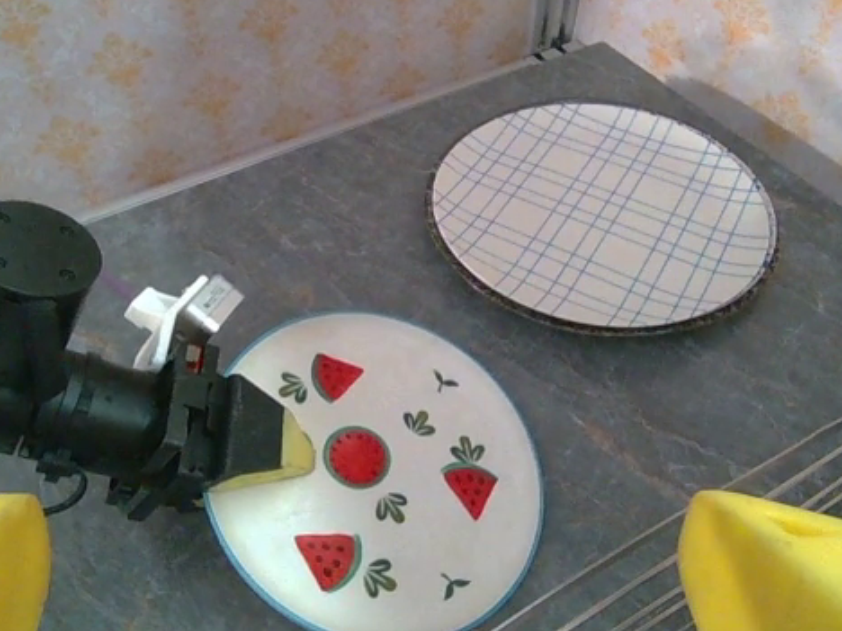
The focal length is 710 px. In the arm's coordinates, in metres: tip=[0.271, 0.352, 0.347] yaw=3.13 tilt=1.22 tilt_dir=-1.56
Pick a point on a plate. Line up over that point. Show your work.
Plate: at (393, 547)
Spot straight below the gripper: below the image
Offset right in the image ≈ 0.000 m
Offset up in the image ≈ 0.118 m
Image right, in the arm's axes = (cos(yaw), sin(yaw)) = (cos(3.13), sin(3.13)) = (-1.000, 0.012)
Image up, in the arm's axes = (-sin(yaw), cos(yaw)) = (-0.012, -1.000)
Move = offset right × image right + offset up × image up = 0.000 × (-1.000, 0.012) + 0.118 × (-0.012, -1.000) = (-0.001, -0.118) m
New position = tip + move = (0.271, 0.352) + (-0.001, -0.118) = (0.270, 0.234) m
Distance to move = √((-0.001)² + (-0.118)²) = 0.118 m
Lined up before the move (within 0.02 m)? 0.118 ≥ 0.02, so no
